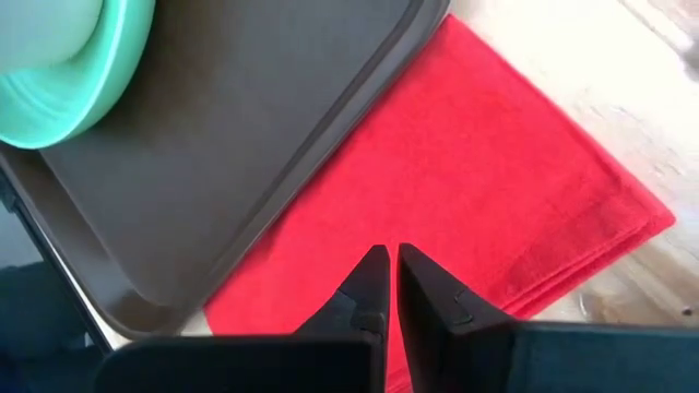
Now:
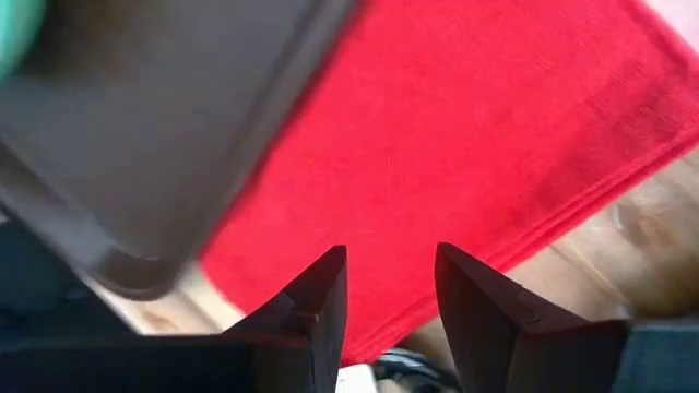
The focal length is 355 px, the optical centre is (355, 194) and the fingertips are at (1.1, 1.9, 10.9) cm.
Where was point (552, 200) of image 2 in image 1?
[522, 281]
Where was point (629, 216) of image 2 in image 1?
[593, 305]
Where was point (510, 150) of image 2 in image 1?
[485, 234]
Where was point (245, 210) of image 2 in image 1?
[255, 267]
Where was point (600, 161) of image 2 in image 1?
[559, 251]
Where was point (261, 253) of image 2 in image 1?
[265, 308]
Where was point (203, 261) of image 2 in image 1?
[209, 311]
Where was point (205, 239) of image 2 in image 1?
[216, 289]
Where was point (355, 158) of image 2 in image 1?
[357, 230]
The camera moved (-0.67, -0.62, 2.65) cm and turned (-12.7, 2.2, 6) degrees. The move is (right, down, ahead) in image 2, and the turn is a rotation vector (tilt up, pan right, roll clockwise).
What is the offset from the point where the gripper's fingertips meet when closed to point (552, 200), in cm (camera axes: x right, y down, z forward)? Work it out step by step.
Match in image 1: (522, 281)
Lens distortion: small
Corrected for the turn = (522, 281) rotated by (12.7, -2.2, -6) degrees = (506, 184)
Shift in x = 506 - 552 = -46 px
Pixels from centre = 506 - 355 = 151 px
Depth = (focal length * move right - pixels from centre * move ahead) / shift = (355 * (-0.67) - 151 * 2.65) / (-46) = (-237.85 - 400.15) / (-46) = -638 / (-46) = 13.9 cm
Right of the camera = (x - centre x) * depth / focal length = (552 - 355) * 13.9 / 355 = 7.7 cm
Down from the camera = (y - centre y) * depth / focal length = (200 - 194) * 13.9 / 355 = 0.2 cm
Offset = (right, down, depth) - fingertips = (7.7, 0.2, 13.9) - (1.1, 1.9, 10.9) = (6.6, -1.7, 3.0) cm
Between the fingers? no
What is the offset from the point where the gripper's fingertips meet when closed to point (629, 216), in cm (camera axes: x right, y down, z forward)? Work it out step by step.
Match in image 1: (593, 305)
Lens distortion: small
Corrected for the turn = (593, 305) rotated by (12.7, -2.2, -6) degrees = (572, 199)
Shift in x = 572 - 629 = -57 px
Pixels from centre = 572 - 355 = 217 px
Depth = (focal length * move right - pixels from centre * move ahead) / shift = (355 * (-0.67) - 217 * 2.65) / (-57) = (-237.85 - 575.05) / (-57) = -812.9 / (-57) = 14.3 cm
Right of the camera: about 11.2 cm
Down from the camera: about 0.9 cm
Offset = (right, down, depth) - fingertips = (11.2, 0.9, 14.3) - (1.1, 1.9, 10.9) = (10.1, -1.0, 3.4) cm
Between the fingers? no
